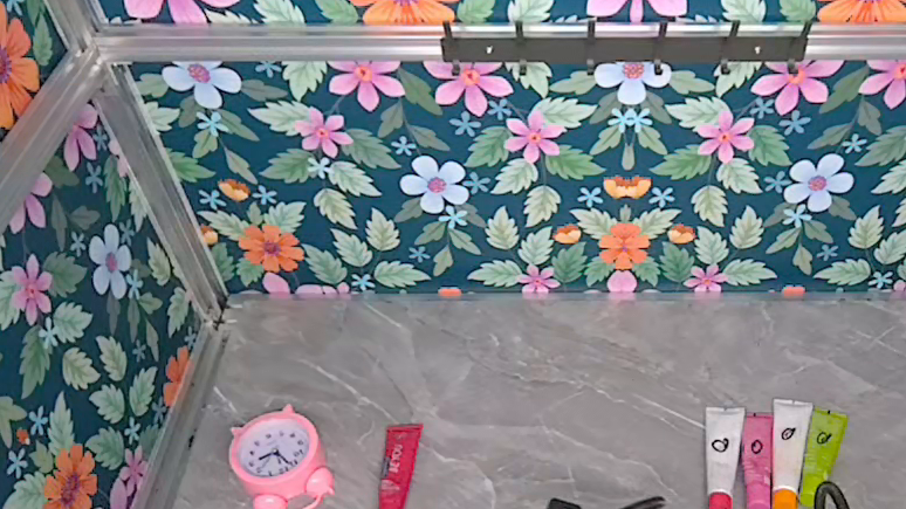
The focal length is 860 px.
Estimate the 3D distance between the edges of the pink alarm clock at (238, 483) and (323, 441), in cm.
10.7
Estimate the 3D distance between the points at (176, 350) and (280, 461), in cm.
30.5
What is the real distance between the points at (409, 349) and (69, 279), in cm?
40.3
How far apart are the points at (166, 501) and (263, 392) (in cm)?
17.8
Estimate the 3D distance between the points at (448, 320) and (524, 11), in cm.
43.3
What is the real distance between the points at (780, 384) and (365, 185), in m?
0.599
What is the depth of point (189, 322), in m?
1.223
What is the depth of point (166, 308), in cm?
116.6
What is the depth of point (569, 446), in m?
1.067
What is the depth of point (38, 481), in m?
0.895
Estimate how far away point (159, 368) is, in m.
1.134
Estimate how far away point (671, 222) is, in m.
1.168
